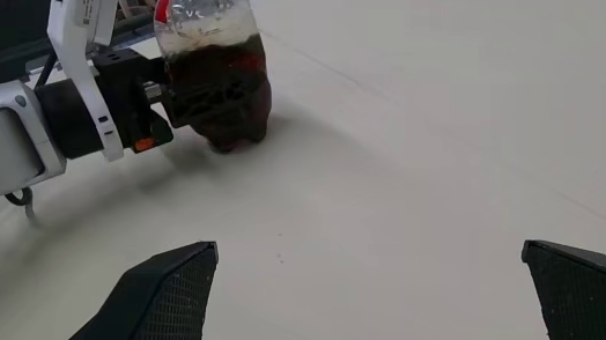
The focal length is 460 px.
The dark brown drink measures 0.072 m across.
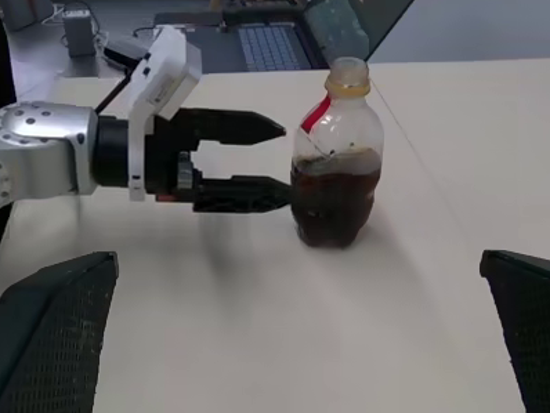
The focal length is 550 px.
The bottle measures 0.063 m across.
